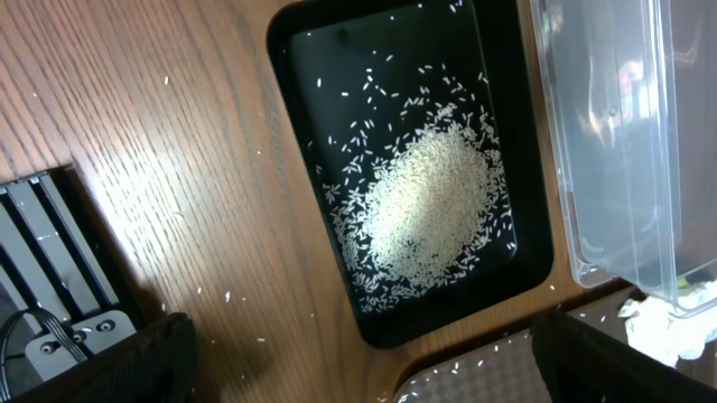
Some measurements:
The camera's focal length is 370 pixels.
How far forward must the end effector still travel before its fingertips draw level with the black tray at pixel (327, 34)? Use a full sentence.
The fingertips would draw level with the black tray at pixel (327, 34) after a forward move of 23.5cm.
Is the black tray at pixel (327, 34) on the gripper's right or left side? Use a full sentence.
To reach the black tray at pixel (327, 34), the hand has to go left.
